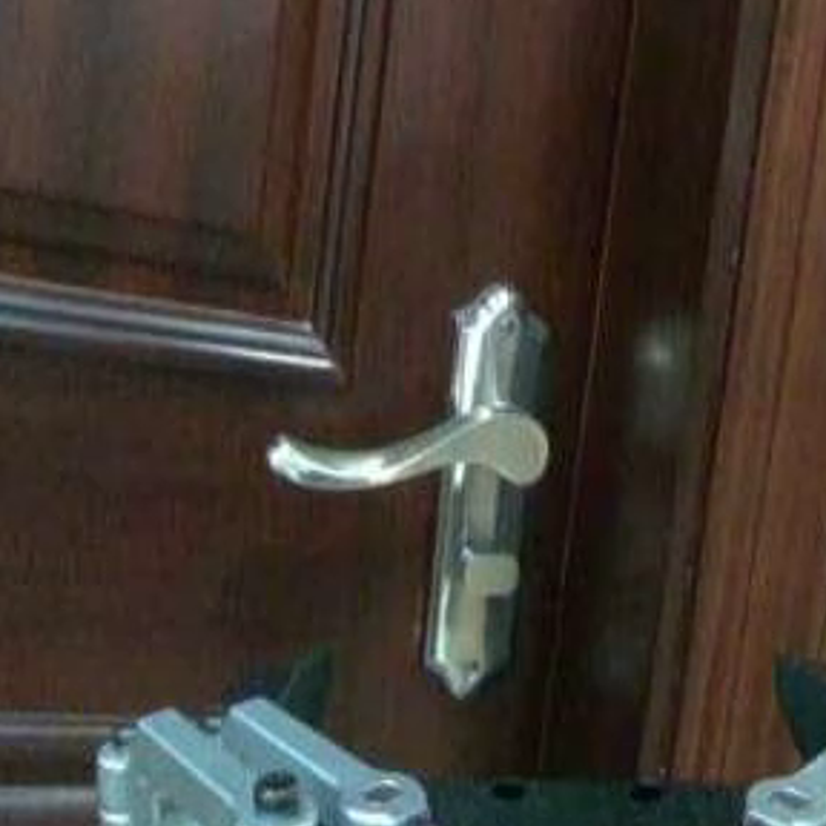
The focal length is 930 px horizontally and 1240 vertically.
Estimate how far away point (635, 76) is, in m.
0.422
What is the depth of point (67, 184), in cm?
36.9
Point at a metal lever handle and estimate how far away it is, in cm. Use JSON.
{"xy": [491, 440], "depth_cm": 38.8}
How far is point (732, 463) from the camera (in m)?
0.354
